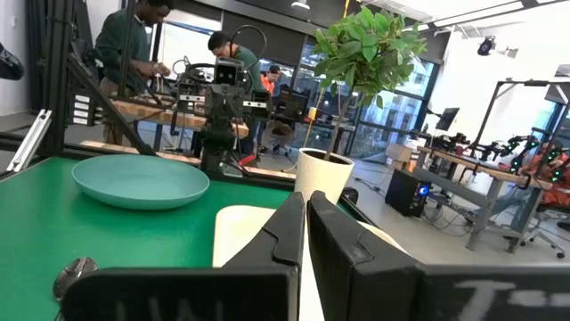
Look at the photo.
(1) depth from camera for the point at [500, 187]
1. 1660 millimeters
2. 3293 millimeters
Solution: 2. 3293 millimeters
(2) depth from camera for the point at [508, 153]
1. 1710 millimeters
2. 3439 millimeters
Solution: 2. 3439 millimeters
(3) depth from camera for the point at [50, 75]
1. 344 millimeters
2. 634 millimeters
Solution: 2. 634 millimeters
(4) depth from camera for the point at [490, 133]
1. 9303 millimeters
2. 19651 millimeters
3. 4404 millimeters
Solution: 3. 4404 millimeters
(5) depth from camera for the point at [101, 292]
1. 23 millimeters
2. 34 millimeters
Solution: 2. 34 millimeters
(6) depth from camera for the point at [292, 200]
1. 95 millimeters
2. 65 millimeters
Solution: 1. 95 millimeters
